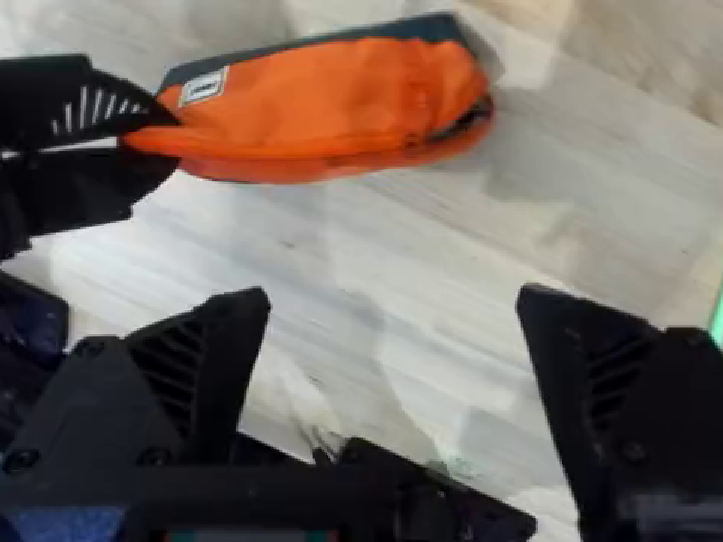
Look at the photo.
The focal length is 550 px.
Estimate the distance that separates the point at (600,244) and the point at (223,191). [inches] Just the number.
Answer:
11.0
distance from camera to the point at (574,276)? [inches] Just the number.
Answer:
15.3
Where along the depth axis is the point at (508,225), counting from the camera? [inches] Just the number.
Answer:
15.1
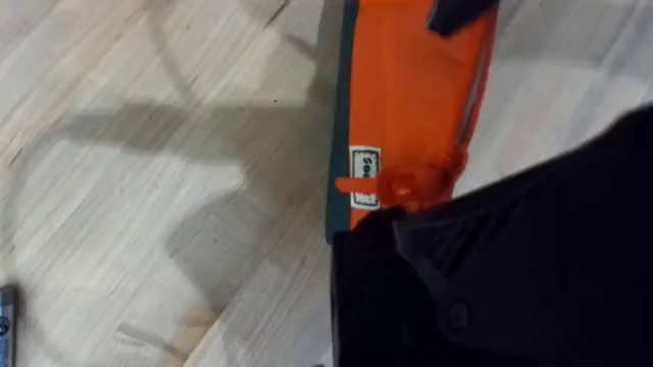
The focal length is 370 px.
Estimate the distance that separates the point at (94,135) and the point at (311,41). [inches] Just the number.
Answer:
5.7
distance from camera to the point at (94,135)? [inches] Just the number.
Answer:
8.4
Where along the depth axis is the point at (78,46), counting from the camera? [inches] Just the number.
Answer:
8.3
